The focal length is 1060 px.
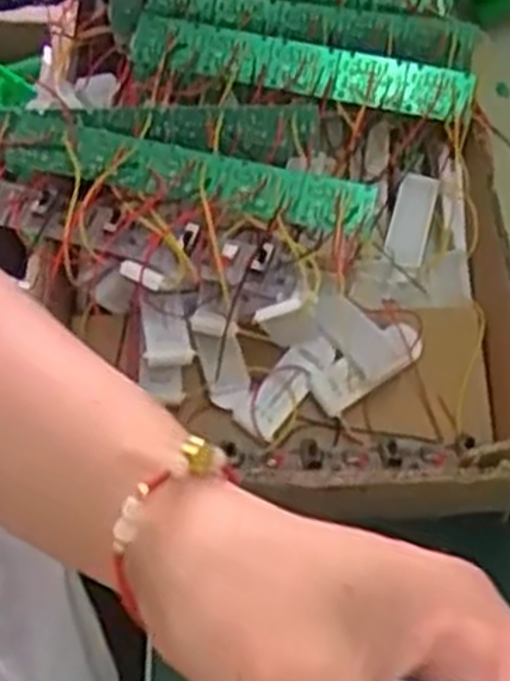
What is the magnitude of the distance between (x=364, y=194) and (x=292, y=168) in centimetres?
3.5

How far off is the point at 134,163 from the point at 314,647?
10.30 inches

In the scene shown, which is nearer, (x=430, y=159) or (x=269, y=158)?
(x=269, y=158)

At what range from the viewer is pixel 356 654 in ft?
0.793

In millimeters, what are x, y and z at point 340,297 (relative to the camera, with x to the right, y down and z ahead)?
(38, -19, 471)

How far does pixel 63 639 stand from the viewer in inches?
19.53

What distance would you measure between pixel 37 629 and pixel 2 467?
0.203 meters

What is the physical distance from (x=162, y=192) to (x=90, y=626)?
0.207 metres

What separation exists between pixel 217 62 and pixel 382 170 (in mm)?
99

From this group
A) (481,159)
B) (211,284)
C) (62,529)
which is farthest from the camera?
(481,159)

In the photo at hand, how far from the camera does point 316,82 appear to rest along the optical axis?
48.0cm

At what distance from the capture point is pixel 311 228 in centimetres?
45.4

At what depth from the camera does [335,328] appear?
0.473 meters

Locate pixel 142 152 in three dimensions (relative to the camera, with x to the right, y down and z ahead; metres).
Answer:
(-0.049, -0.081, 0.452)

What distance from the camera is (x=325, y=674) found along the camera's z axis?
23.8 cm

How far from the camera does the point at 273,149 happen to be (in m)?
0.458

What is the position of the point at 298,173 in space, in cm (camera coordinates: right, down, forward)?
(1.9, -7.2, 45.4)

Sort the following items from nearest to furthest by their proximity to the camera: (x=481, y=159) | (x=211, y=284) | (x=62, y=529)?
(x=62, y=529), (x=211, y=284), (x=481, y=159)

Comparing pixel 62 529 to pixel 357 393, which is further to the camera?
pixel 357 393

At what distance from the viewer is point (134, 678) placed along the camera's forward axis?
515 millimetres

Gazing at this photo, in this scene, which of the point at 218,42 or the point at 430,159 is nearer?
the point at 218,42

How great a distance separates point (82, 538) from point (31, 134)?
0.691ft

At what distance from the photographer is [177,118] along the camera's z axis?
453 mm
